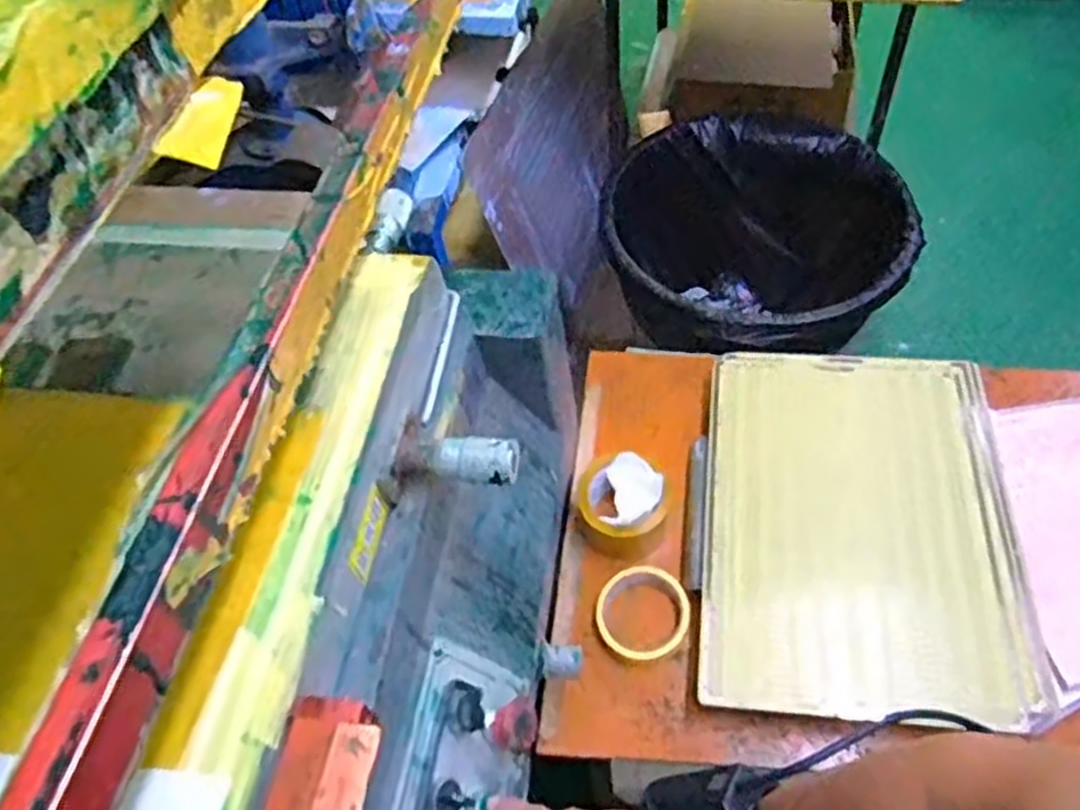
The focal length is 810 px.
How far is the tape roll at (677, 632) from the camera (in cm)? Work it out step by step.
Edges: (643, 564), (643, 663)
Actual span ≈ 10.1 cm
Span in pixels = 663 − 564 = 99 px
Distance from the camera = focal length × actual span ÷ span in pixels = 810 × 10.1 ÷ 99 = 82.6 cm
